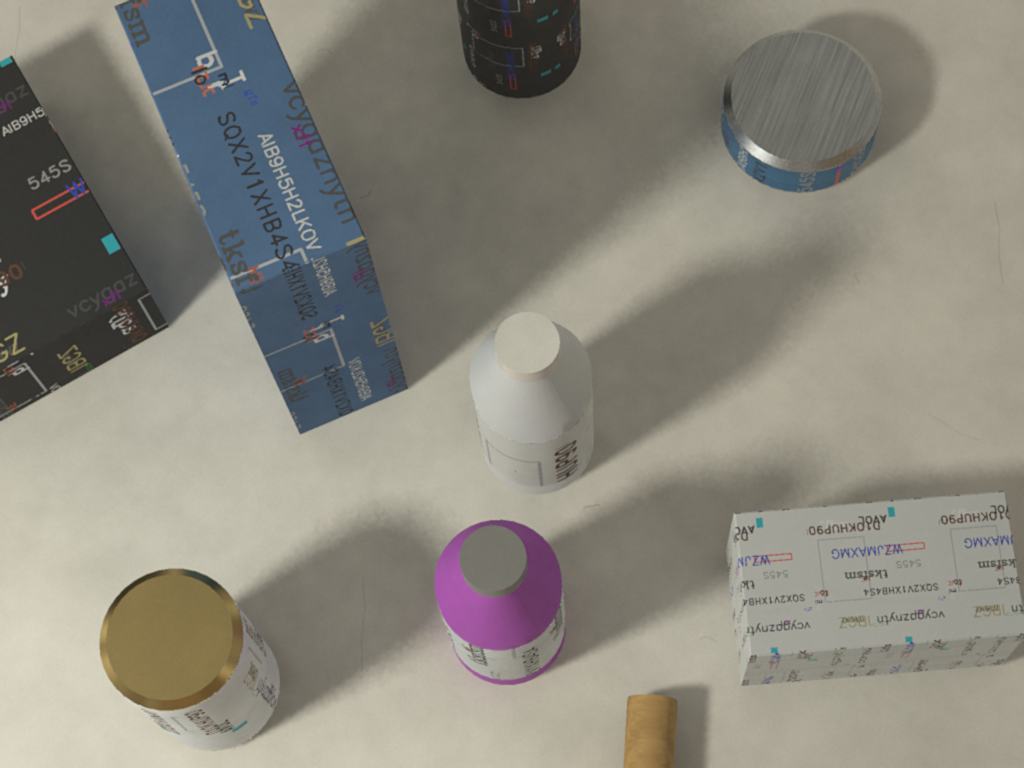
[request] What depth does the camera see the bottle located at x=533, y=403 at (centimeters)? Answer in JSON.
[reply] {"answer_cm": 97.9}
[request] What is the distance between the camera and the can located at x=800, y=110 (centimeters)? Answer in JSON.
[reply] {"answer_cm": 111.8}
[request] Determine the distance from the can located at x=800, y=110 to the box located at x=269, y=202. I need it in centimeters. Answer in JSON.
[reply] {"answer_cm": 33.1}
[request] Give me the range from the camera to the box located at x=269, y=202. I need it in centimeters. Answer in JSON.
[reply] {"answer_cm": 92.6}
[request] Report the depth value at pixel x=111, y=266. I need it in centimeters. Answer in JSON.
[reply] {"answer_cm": 108.1}
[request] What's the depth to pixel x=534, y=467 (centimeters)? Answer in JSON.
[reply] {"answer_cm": 104.4}
